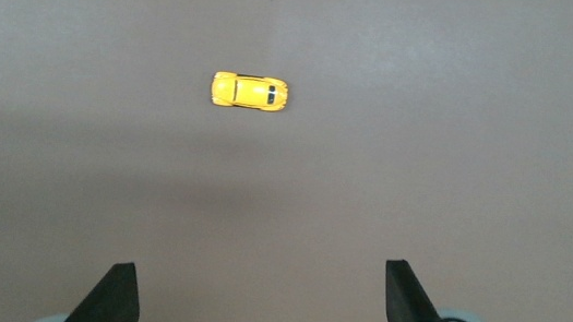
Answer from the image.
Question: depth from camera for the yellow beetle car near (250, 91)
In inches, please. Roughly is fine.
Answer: 22in.

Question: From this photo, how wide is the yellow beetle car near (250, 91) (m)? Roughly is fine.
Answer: 0.04m.

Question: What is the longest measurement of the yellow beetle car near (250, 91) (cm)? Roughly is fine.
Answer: 11cm.

